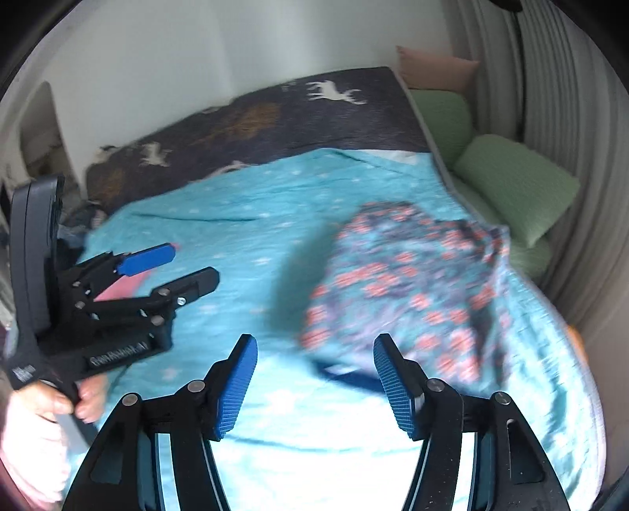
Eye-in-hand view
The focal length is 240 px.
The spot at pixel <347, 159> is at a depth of 75.9 cm.
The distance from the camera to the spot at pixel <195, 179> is 88.3 cm.
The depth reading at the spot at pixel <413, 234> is 29.9 cm.
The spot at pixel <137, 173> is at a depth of 95.8 cm.
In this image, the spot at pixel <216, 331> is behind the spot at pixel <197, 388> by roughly 26.5 cm.
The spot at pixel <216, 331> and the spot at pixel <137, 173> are 120.5 cm apart.
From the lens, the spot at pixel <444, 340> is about 18.2 cm away.
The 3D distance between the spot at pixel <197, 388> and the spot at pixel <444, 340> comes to 18.8 cm.
